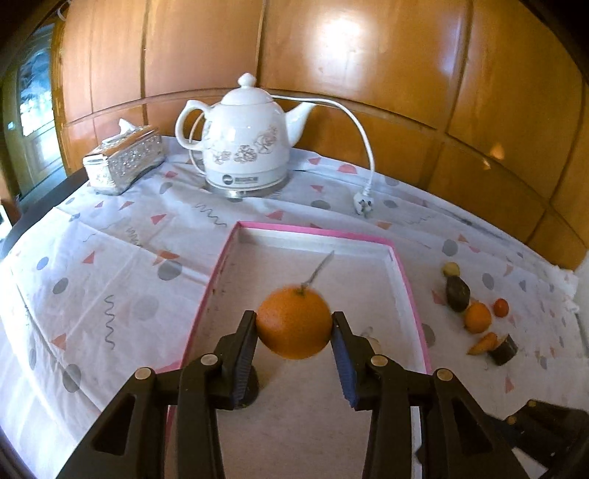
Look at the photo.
(1) How far is the stem at (312, 278) away from the silver tissue box at (124, 159)? Use centimeters. Just the number.
Solution: 42.3
(2) What's the straight distance from the white electric kettle at (246, 146) over to the pink-rimmed white tray at (313, 233)? Use centimeters. Just the number.
Solution: 16.3
(3) Distance of the point at (294, 114) relative to the point at (170, 316)? Use centimeters. Just the number.
Solution: 32.9
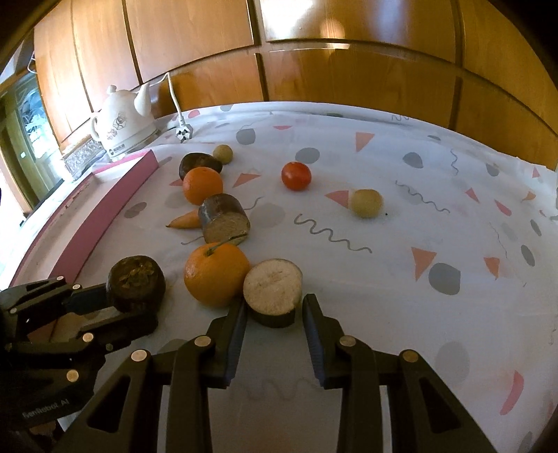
(4) How far is the point at (322, 82) away from the cut dark chunk at (273, 291)? Use centimeters. Just the number.
Solution: 40.1
(5) What's the straight distance from the point at (263, 96) over to the point at (430, 256)? Use centimeters. Just the number.
Solution: 42.8
(6) Distance of the point at (96, 237) relative to the point at (287, 189)? Use centimeters. Just the number.
Solution: 21.8
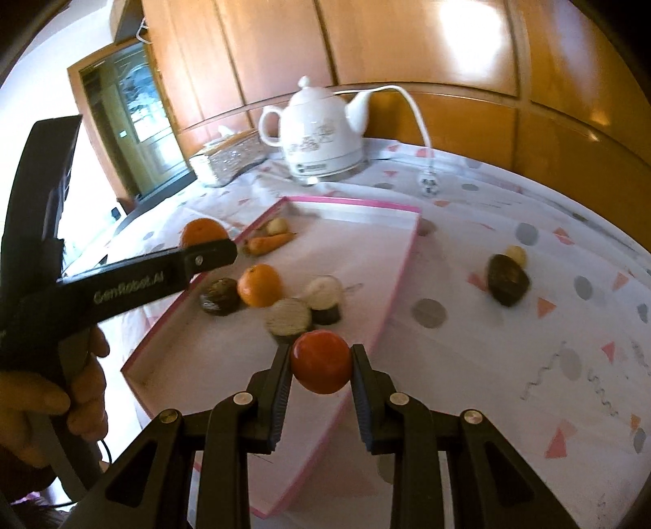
(7) How far is the little pale ball at (278, 225) away from the dark round fruit at (219, 296)? Use centimeters. Just the number.
Solution: 11.7
(8) What's the straight distance from the point at (329, 252) over to the small red tomato at (321, 361)? Use centimeters. Just the number.
Solution: 17.9
(9) Distance of the point at (403, 173) relative to the point at (376, 189)? Use centimeters. Just the number.
Solution: 10.5
